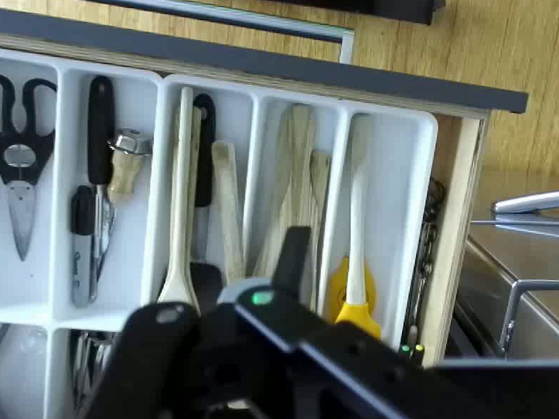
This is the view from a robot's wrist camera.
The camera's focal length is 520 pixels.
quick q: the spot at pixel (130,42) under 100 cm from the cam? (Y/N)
Y
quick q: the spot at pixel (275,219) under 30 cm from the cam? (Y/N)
N
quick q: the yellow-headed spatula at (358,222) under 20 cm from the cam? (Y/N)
N
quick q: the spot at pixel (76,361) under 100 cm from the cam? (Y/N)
Y
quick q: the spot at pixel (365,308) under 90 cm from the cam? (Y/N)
Y
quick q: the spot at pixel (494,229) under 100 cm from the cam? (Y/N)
Y
